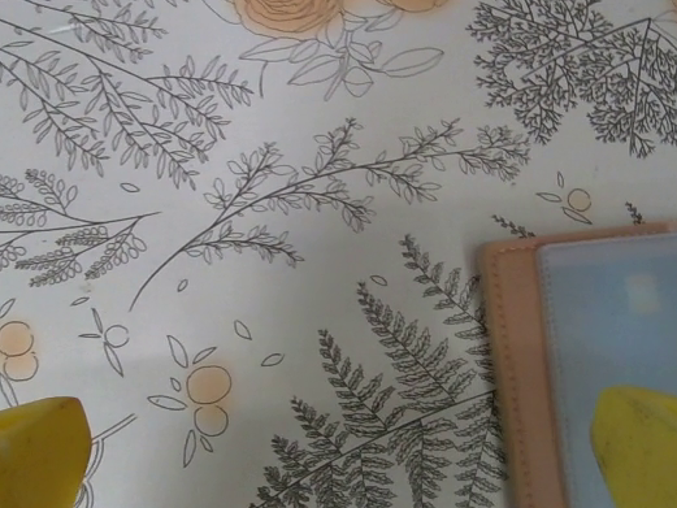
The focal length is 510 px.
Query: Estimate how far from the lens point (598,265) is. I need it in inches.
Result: 6.0 inches
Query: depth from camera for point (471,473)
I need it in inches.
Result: 5.9 inches
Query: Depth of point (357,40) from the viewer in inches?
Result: 6.3 inches
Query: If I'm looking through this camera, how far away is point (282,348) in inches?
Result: 5.9 inches
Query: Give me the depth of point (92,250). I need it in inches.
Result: 5.9 inches
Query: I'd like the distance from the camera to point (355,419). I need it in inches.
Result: 5.9 inches
